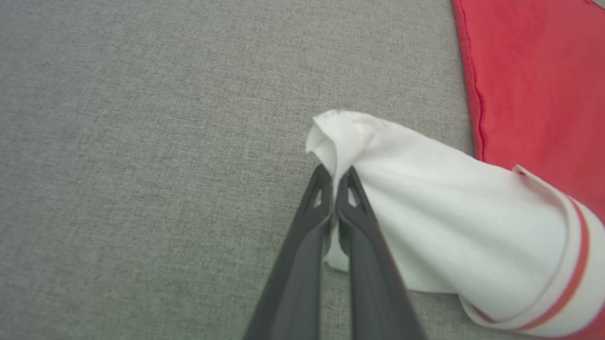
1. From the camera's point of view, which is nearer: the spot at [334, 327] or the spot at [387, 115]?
spot at [334, 327]
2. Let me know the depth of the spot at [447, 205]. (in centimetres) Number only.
9.9
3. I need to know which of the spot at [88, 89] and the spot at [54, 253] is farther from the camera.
spot at [88, 89]
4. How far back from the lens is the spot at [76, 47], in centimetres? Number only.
16.2
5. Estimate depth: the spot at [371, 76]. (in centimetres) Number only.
16.9
